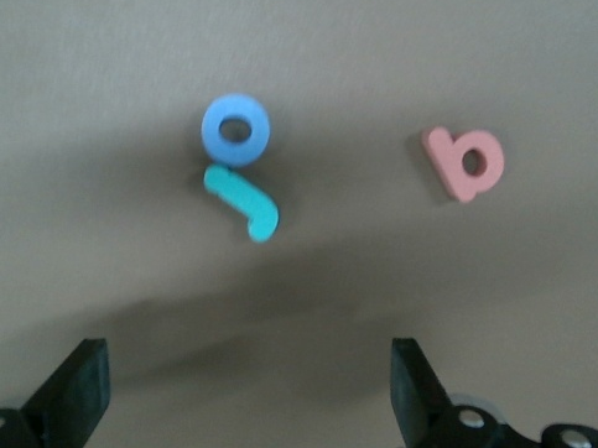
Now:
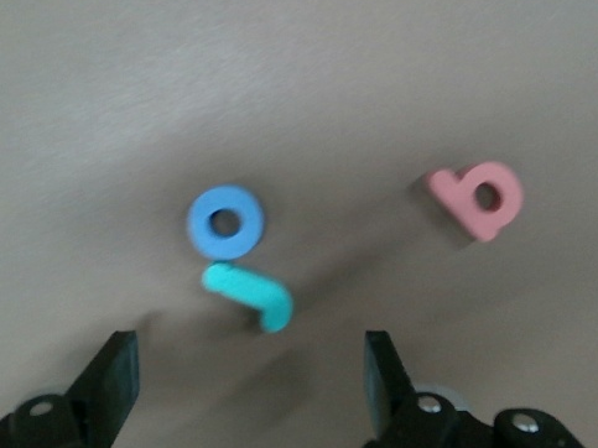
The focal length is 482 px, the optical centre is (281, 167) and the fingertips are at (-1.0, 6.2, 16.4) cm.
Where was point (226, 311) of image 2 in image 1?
[217, 213]
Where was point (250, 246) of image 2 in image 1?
[253, 159]
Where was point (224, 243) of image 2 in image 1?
[230, 148]
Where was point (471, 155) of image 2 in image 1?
[467, 121]
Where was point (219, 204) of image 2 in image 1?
[234, 111]
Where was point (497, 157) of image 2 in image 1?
[489, 129]
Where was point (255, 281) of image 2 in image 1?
[249, 189]
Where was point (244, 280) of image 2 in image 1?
[240, 186]
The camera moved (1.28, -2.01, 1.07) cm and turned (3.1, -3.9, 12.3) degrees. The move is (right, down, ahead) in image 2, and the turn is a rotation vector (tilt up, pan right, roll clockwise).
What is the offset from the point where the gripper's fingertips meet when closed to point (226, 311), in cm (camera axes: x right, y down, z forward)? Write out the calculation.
Same point in image 1: (217, 213)
Lens distortion: small
With the camera's turn undone = (217, 213) rotated by (-3.1, 3.9, -12.3) degrees = (264, 248)
Parallax in y = 248 − 311 = -63 px
Pixels from centre = 248 − 167 = 81 px
Depth = (focal length × move down − pixels from centre × move ahead) ÷ parallax = (482 × (-2.01) − 81 × 1.07) ÷ (-63) = (-968.82 − 86.67) ÷ (-63) = -1055.49 ÷ (-63) = 16.8 cm
Right of the camera = (x − centre x) × depth ÷ focal length = (226 − 281) × 16.8 ÷ 482 = -1.9 cm
Down from the camera = (y − centre y) × depth ÷ focal length = (311 − 167) × 16.8 ÷ 482 = 5.0 cm
Offset = (right, down, depth) − fingertips = (-1.9, 5.0, 16.8) − (-1.0, 6.2, 16.4) = (-0.9, -1.2, 0.4) cm
Between the fingers? maybe
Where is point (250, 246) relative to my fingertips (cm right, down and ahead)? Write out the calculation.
Same point in image 1: (253, 159)
Lens distortion: small
With the camera's turn undone = (253, 159) rotated by (-3.1, 3.9, -12.3) degrees = (287, 188)
Parallax in y = 188 − 246 = -58 px
Pixels from centre = 188 − 167 = 21 px
Depth = (focal length × move down − pixels from centre × move ahead) ÷ parallax = (482 × (-2.01) − 21 × 1.07) ÷ (-58) = (-968.82 − 22.47) ÷ (-58) = -991.29 ÷ (-58) = 17.1 cm
Right of the camera = (x − centre x) × depth ÷ focal length = (250 − 281) × 17.1 ÷ 482 = -1.1 cm
Down from the camera = (y − centre y) × depth ÷ focal length = (246 − 167) × 17.1 ÷ 482 = 2.8 cm
Offset = (right, down, depth) − fingertips = (-1.1, 2.8, 17.1) − (-1.0, 6.2, 16.4) = (-0.1, -3.4, 0.7) cm
Between the fingers? no
